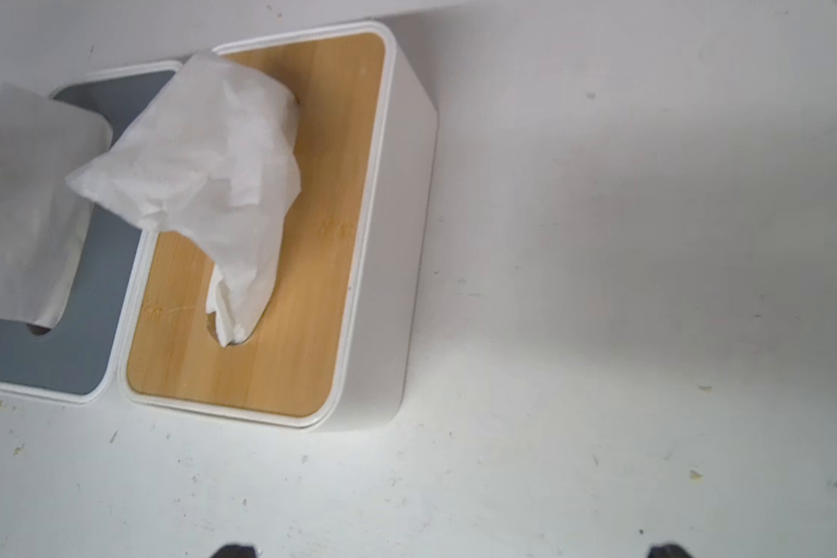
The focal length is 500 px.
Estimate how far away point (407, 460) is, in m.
0.24
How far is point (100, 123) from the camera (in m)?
0.29
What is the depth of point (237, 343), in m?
0.22
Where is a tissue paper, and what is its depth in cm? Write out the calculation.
Pixel: (28, 218)
Edges: (7, 319), (58, 101)
Apparent size = sqrt((58 - 7)^2 + (319 - 101)^2) = 224 px
Actual size ≈ 11.3 cm
Depth = focal length * actual size / apparent size = 500 * 11.3 / 224 = 25.2 cm
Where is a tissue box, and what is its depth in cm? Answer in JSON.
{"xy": [316, 370], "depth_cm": 20.2}
